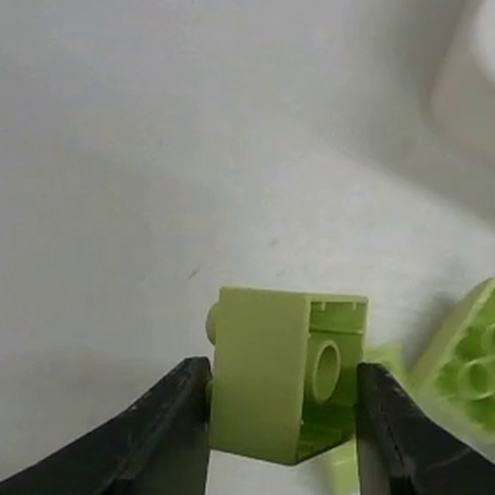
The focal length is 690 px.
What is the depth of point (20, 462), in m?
0.214
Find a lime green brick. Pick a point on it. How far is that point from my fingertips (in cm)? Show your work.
Where the fingertips would meet: pixel (295, 376), depth ≈ 14.9 cm
Lime green brick: pixel (288, 344), depth ≈ 13.4 cm
Ahead = object depth - fingertip depth = 13.4 - 14.9 = -1.5 cm
Right of the fingertips ≈ -0.1 cm
Down from the fingertips ≈ -0.8 cm
Distance = sqrt(ahead^2 + right^2 + down^2) = sqrt((-1.5)^2 + (-0.1)^2 + (-0.8)^2) = 1.7 cm
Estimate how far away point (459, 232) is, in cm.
25.9
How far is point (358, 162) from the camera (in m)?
0.252
